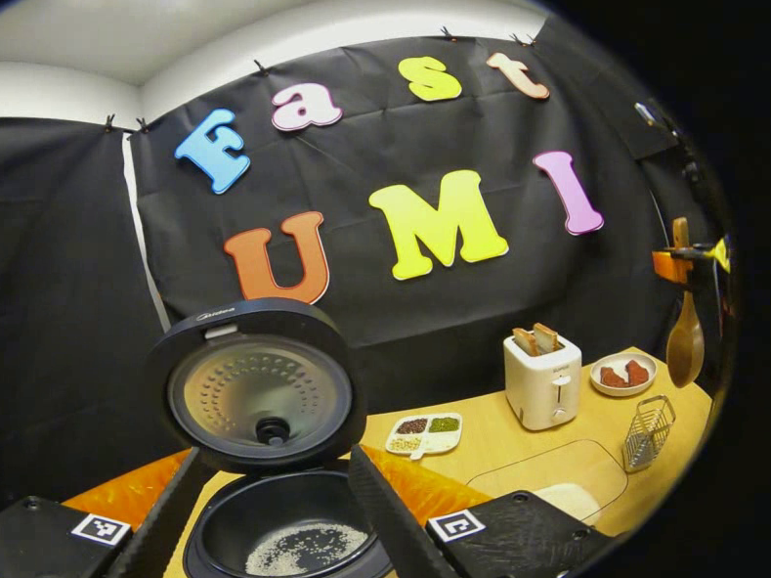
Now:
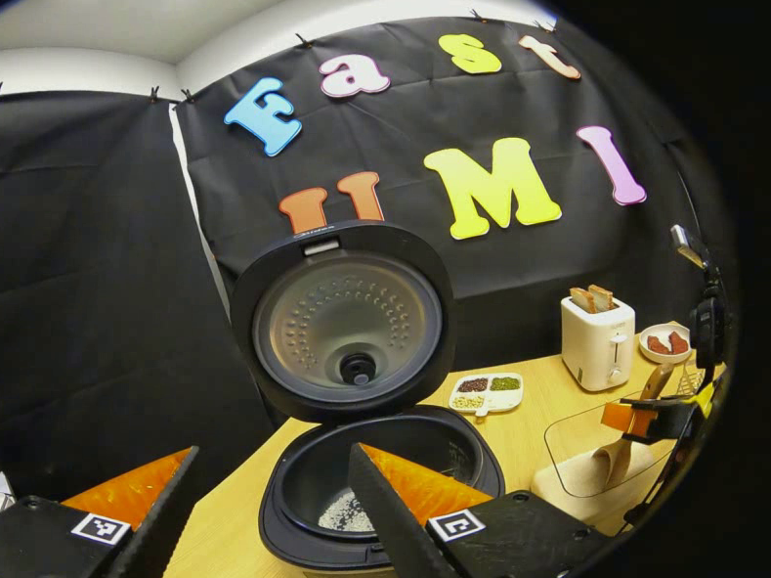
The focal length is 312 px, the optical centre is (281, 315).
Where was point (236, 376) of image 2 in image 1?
hidden
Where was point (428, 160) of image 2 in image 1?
[373, 198]
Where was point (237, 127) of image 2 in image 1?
[187, 162]
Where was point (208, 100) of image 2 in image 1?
[162, 131]
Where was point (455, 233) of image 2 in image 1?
[397, 273]
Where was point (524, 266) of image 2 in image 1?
[467, 304]
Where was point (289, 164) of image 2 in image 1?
[235, 203]
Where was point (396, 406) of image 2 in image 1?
[312, 462]
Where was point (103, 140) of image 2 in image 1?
[56, 172]
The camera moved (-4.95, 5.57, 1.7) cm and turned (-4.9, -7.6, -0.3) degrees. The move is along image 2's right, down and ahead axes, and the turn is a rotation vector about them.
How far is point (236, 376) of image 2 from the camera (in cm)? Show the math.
In image 1: hidden, so can't triangulate
Estimated depth: about 109.2 cm
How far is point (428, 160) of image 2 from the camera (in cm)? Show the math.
In image 1: (373, 198)
Lens distortion: too large to triangulate
Estimated depth: about 69.4 cm
